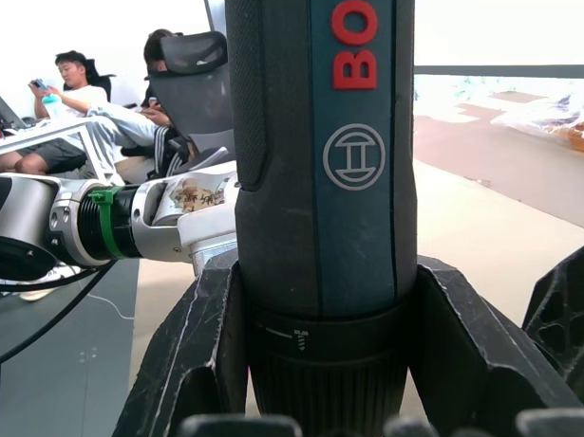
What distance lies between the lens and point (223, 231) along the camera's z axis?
197mm

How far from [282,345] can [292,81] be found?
5.0 cm

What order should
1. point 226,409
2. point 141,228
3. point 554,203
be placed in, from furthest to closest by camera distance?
point 554,203 → point 141,228 → point 226,409

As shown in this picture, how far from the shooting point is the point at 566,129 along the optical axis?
1.592 feet

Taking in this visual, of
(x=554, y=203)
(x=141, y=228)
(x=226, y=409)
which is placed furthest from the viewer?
(x=554, y=203)

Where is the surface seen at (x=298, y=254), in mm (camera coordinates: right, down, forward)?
(1, 7, 68)

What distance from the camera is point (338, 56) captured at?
6.0 cm

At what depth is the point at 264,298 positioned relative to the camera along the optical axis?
0.242 ft

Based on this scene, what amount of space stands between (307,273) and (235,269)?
18 millimetres

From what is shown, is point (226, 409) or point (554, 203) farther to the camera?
point (554, 203)

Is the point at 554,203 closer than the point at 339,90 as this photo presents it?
No

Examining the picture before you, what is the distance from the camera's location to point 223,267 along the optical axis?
0.077 m

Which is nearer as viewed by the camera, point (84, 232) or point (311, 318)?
point (311, 318)

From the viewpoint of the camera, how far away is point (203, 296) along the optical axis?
69 millimetres

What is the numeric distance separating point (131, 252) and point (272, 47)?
24.7cm

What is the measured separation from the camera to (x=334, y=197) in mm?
64

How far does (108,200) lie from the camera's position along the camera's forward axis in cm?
26.4

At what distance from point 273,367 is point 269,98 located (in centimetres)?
5.3

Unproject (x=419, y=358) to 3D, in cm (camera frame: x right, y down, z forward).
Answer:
(2.6, 2.9, 7.7)

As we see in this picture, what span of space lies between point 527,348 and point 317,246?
0.122 feet

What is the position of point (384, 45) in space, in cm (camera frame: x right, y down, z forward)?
(1.5, -2.9, 6.1)

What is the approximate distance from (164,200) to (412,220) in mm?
226

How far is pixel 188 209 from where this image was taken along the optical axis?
0.260 meters
